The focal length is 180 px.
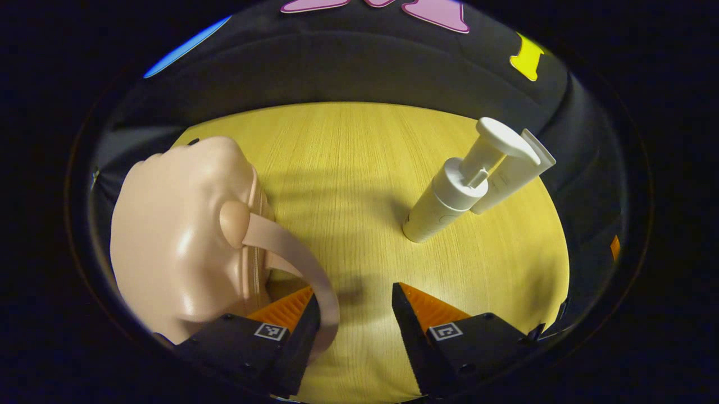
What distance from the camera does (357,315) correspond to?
0.168m

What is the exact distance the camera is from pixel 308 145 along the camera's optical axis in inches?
11.30

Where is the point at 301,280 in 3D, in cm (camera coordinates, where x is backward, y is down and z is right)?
(-18.2, 9.6, -7.0)

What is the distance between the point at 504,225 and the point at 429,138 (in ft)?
0.792

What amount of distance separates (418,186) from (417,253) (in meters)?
0.116

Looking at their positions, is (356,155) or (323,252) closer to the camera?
(323,252)

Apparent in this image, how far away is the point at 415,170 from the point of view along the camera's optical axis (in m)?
0.281

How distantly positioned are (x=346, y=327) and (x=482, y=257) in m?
0.212

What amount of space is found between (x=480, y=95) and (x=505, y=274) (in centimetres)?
48.6

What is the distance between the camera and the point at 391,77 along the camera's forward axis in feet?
0.987

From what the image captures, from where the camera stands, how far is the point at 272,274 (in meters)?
0.179

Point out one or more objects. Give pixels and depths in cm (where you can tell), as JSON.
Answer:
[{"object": "white pump bottle", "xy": [444, 201], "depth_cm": 12.7}, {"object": "white tube", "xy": [514, 173], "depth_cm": 15.8}, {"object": "small peach-pink suitcase", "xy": [174, 240]}, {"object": "soft strap handle", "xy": [297, 264], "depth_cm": 10.6}]

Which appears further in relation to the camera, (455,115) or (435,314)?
(455,115)

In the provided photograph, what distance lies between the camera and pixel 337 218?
0.227m

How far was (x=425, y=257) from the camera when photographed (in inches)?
8.29

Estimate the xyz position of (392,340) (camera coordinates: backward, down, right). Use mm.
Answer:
(-153, 178, 33)

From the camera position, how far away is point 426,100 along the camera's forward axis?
1.220ft
